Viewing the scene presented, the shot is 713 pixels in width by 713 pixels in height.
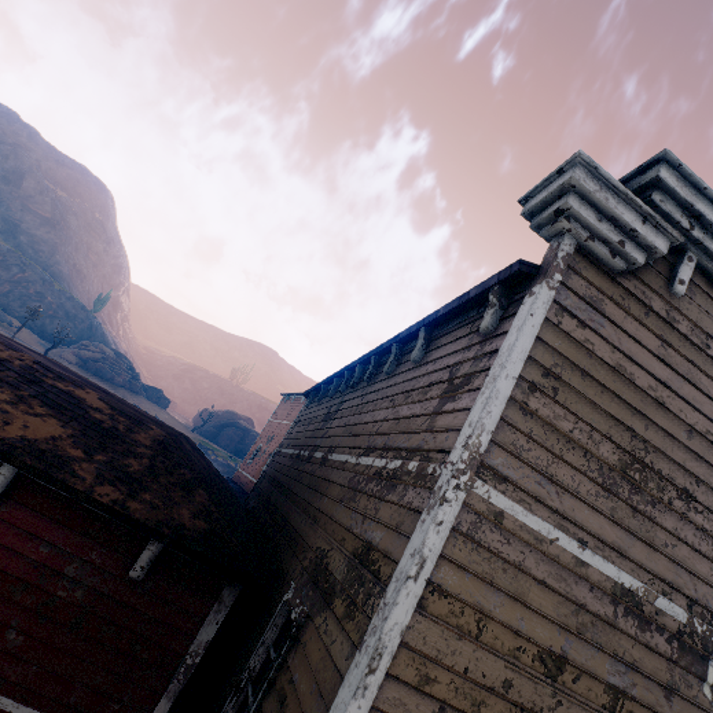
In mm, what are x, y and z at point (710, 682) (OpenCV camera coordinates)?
(3185, 2925, 3776)

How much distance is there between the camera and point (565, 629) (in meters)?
3.48

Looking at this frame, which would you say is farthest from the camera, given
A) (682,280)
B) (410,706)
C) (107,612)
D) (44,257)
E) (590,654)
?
(44,257)

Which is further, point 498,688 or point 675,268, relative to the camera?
point 675,268

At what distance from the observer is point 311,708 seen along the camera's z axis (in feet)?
10.9

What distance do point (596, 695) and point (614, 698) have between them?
189 mm

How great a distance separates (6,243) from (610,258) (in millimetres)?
70352

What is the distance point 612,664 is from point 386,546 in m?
2.10

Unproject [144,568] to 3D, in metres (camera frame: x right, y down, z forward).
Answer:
(-2.44, 2.47, 5.17)

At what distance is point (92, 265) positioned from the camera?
75557 millimetres

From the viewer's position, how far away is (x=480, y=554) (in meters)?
3.40

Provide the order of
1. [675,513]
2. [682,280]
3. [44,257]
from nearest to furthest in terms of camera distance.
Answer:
[675,513]
[682,280]
[44,257]

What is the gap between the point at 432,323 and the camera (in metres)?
6.04

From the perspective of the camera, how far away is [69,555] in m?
5.08

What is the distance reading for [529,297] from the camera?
4.07m

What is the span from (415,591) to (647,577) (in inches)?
90.1

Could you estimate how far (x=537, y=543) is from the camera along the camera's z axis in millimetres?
3542

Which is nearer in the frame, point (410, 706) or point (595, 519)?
point (410, 706)

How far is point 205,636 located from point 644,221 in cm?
664

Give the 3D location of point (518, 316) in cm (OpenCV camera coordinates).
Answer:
(152, -36, 404)

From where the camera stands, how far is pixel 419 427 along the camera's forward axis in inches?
183

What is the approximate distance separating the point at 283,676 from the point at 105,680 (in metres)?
2.38
